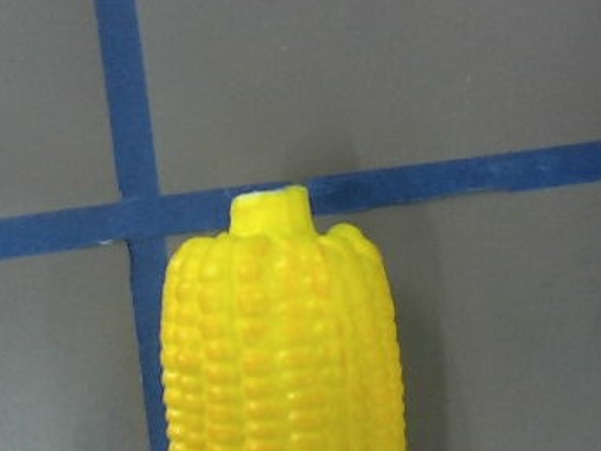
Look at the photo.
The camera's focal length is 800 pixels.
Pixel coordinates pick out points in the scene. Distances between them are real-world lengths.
Measure how far the spot at pixel (200, 358) and the spot at pixel (341, 398) are from each other.
Roughly 2.9 centimetres
distance from camera to the spot at pixel (221, 352)?
Roughly 15.6 centimetres
Please report the distance between the lens and the spot at pixel (324, 107).
Roughly 20.1 centimetres
Does the spot at pixel (341, 398) sit beyond the 32 centimetres mark from the camera? Write 1 for yes and 0 for no.
0
